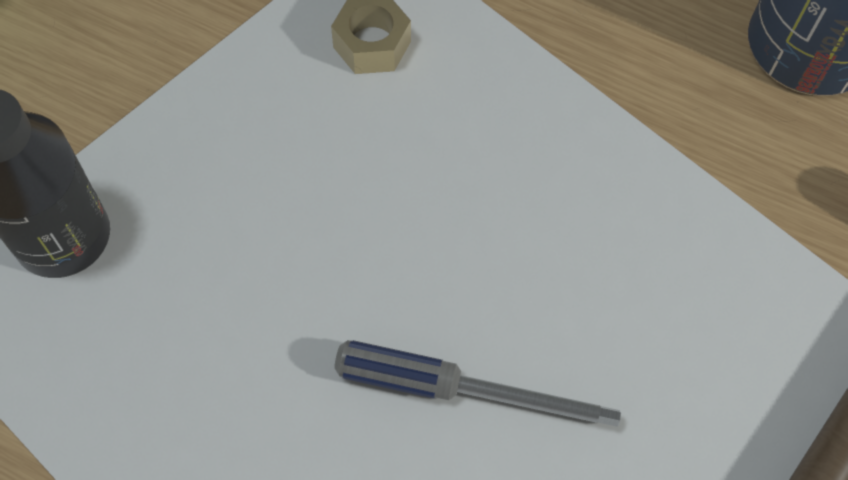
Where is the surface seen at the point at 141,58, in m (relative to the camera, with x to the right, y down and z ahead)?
(-0.160, -0.102, 0.612)

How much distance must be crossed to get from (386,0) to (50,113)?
195 millimetres

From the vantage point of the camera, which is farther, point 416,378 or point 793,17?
point 793,17

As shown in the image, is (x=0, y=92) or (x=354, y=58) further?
(x=354, y=58)

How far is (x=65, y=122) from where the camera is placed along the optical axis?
593 mm

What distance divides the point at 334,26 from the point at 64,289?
0.20m

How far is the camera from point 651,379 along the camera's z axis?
21.01 inches

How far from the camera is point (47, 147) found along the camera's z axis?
1.584 ft

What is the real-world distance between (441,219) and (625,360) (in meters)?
0.12

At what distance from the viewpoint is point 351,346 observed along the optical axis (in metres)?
0.52

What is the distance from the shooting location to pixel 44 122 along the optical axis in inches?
19.34

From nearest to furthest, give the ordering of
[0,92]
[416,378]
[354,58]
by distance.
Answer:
[0,92] < [416,378] < [354,58]

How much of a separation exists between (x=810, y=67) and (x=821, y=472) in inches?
8.70

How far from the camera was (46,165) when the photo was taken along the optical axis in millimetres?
482

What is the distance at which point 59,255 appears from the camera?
53.1 centimetres

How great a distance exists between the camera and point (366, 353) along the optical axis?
0.52 metres

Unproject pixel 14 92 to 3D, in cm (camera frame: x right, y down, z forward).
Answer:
(-22.7, -8.2, 60.1)
